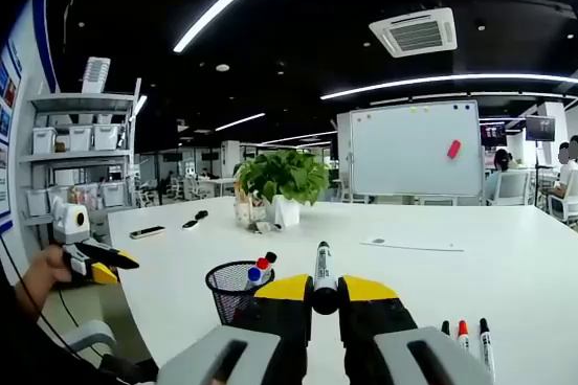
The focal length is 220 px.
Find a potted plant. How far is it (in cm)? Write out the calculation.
Pixel: (287, 178)
Edge pixels: (260, 155), (306, 201)
Span in the image = √((306 - 260)² + (201 - 155)²) = 65 px
Real span ≈ 25.3 cm
Depth = focal length · real span / span in the image = 220 · 25.3 / 65 = 85.6 cm
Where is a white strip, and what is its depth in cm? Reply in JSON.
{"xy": [257, 115], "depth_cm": 540.9}
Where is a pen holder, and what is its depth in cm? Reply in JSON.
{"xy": [229, 285], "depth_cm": 26.1}
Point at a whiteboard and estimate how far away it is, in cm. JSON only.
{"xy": [399, 143], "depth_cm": 135.9}
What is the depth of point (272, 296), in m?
0.083
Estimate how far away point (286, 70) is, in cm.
344.4
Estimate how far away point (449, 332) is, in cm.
19.7
